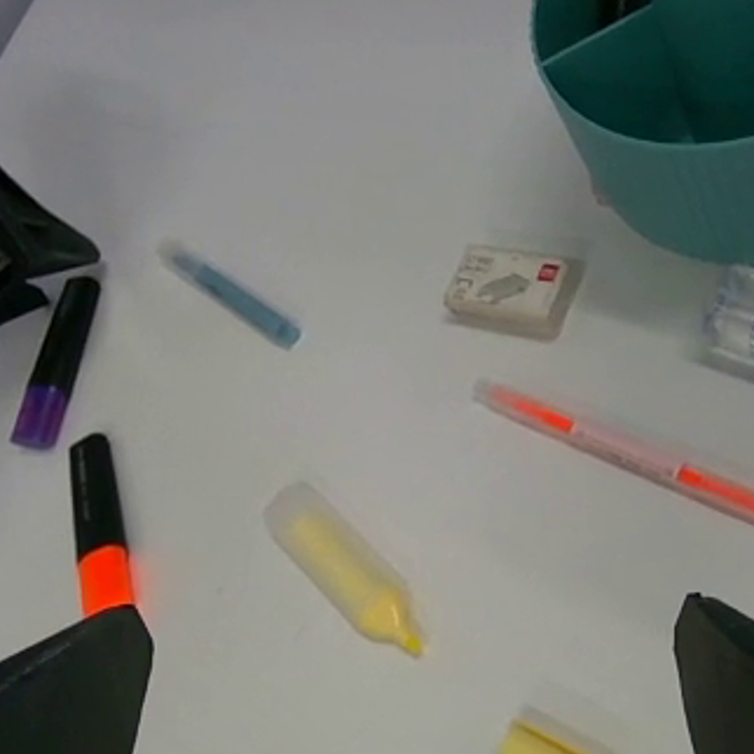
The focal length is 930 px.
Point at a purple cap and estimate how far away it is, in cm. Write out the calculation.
Position in the image: (45, 403)
Edge pixels: (30, 449), (50, 386)
Size in pixels = √((50 − 30)² + (449 − 386)²) = 66 px
Physical size ≈ 3.6 cm
Depth = focal length × physical size ÷ size in pixels = 930 × 3.6 ÷ 66 = 50.7 cm
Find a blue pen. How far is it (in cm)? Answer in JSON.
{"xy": [186, 263], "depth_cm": 51.3}
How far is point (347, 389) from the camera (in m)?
0.436
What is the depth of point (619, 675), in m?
0.339
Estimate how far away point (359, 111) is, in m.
0.493
